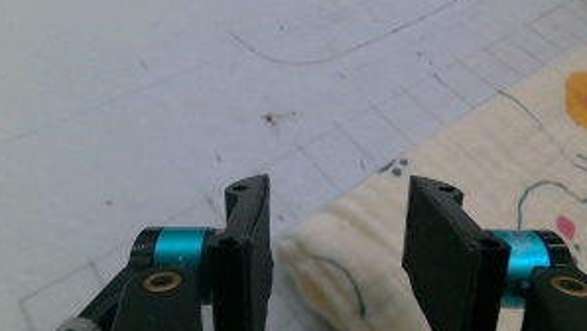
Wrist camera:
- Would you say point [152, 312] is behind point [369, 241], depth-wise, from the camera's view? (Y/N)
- N
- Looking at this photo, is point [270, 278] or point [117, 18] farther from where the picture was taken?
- Point [117, 18]
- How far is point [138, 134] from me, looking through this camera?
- Roughly 153 millimetres
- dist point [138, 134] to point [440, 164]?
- Roughly 108 millimetres
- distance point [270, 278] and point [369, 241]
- Roughly 31 millimetres
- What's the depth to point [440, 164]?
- Roughly 151 millimetres
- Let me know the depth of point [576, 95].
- Roughly 185 millimetres
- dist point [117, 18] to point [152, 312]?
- Roughly 168 millimetres
